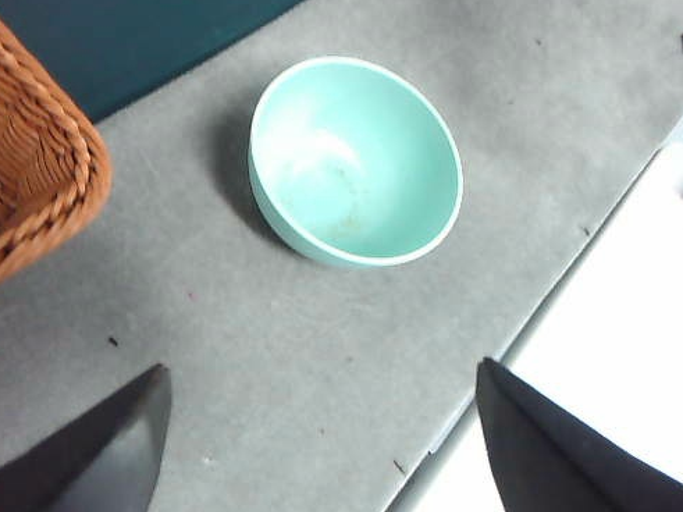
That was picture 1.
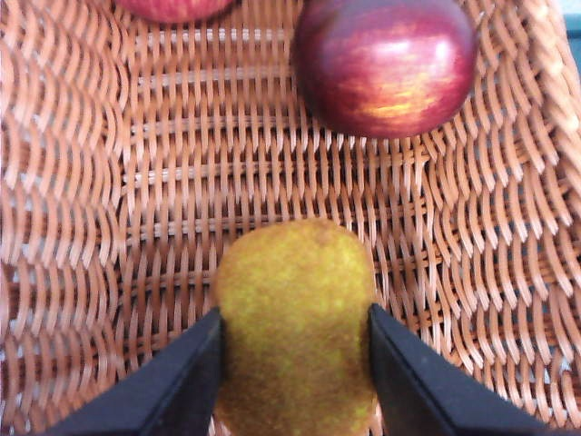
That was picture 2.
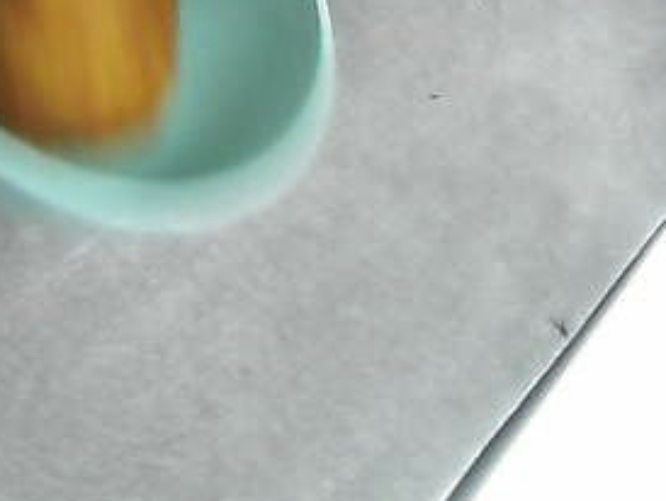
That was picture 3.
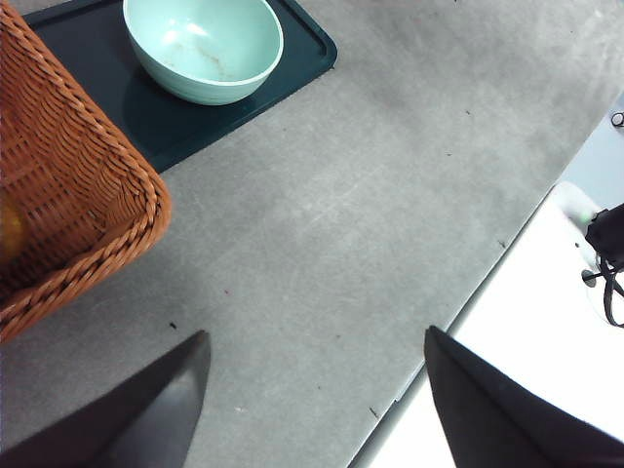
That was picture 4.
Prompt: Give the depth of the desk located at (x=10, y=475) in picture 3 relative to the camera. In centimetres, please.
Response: 30.5 cm

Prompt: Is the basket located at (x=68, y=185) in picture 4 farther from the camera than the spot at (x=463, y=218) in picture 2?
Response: yes

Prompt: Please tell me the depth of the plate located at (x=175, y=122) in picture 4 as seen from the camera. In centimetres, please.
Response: 36.0 cm

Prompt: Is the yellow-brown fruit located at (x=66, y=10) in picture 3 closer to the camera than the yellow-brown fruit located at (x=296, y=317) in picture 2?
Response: no

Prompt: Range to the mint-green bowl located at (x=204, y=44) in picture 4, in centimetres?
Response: 40.0 cm

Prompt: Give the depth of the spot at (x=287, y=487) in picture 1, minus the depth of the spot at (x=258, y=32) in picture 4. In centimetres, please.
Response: -7.3 cm

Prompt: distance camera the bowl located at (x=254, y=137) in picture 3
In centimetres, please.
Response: 32.2 cm

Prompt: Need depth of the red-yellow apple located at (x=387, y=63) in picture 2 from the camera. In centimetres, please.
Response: 13.4 cm

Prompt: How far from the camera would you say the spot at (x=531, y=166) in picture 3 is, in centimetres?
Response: 48.2 cm

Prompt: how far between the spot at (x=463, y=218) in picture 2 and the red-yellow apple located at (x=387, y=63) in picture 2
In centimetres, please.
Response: 6.9 cm

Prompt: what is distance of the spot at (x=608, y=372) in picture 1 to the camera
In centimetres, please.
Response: 41.1 cm

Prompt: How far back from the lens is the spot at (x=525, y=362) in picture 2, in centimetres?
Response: 14.1 cm

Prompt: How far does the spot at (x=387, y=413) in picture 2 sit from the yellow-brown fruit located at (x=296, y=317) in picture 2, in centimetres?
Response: 3.2 cm

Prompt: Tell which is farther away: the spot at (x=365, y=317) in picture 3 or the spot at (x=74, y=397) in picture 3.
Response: the spot at (x=365, y=317) in picture 3

